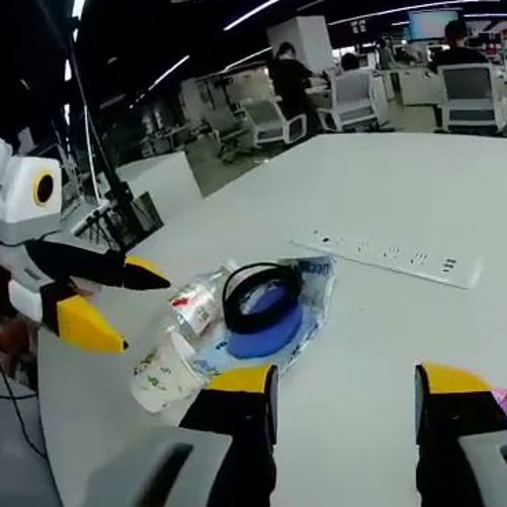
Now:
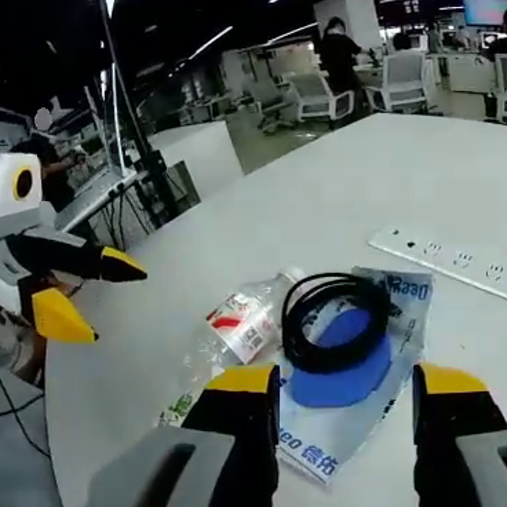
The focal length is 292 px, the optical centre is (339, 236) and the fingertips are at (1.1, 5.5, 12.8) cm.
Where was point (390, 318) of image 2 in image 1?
[301, 291]
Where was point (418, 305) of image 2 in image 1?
[321, 279]
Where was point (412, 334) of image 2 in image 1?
[317, 300]
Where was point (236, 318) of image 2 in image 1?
[189, 299]
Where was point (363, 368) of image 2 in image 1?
[279, 327]
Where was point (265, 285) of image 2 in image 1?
[211, 275]
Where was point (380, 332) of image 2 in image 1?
[293, 302]
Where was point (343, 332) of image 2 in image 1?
[266, 304]
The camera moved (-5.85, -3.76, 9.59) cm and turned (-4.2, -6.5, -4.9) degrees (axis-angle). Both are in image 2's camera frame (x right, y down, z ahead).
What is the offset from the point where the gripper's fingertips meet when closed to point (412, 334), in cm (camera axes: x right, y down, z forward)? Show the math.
Same point in image 1: (317, 300)
Lens distortion: too large to triangulate
Estimated depth ≈ 24.4 cm
Right of the camera ≈ 6.5 cm
Down from the camera ≈ 8.7 cm
Offset = (right, down, depth) - fingertips = (6.5, 8.7, 24.4) - (1.1, 5.5, 12.8) = (5.4, 3.2, 11.6) cm
Between the fingers? no
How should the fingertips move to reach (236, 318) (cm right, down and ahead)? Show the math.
Same point in image 1: (189, 299)
Lens distortion: large, but it has little effect on this depth
With the camera's turn undone = (189, 299) rotated by (4.2, 6.5, 4.9) degrees = (227, 264)
Shift in y = 264 - 318 = -54 px
Pixels from centre = 264 - 236 = 28 px
Depth = (focal length * move down - pixels from centre * move ahead) / shift = (292 * (-3.76) - 28 * 9.59) / (-54) = (-1097.92 - 268.52) / (-54) = -1366.44 / (-54) = 25.3 cm
Right of the camera ≈ -9.7 cm
Down from the camera ≈ 7.8 cm
Offset = (right, down, depth) - fingertips = (-9.7, 7.8, 25.3) - (1.1, 5.5, 12.8) = (-10.8, 2.3, 12.5) cm
Between the fingers? no
